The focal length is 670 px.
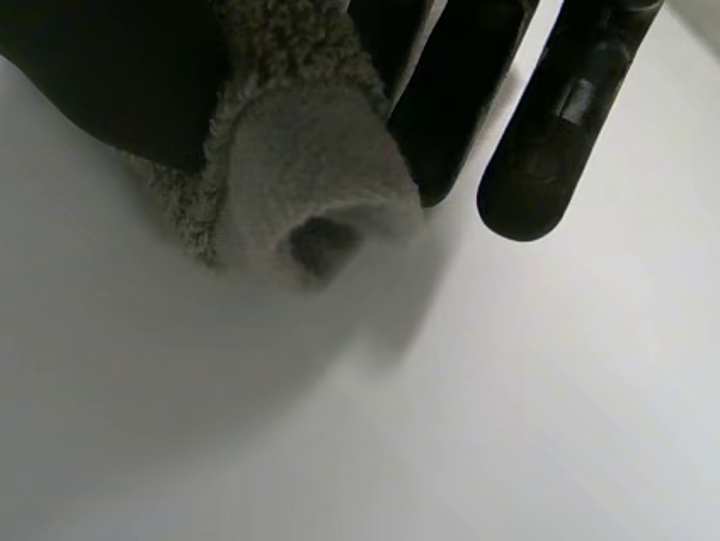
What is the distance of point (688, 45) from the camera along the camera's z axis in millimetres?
539

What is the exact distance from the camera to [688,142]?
46.5 cm

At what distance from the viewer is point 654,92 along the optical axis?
18.54 inches

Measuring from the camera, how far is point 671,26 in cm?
53.7

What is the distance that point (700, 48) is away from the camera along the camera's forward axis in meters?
0.547

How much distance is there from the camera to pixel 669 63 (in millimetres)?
504

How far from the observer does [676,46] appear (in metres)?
0.526

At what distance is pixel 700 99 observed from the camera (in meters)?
0.504

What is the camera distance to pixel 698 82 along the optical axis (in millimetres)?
517
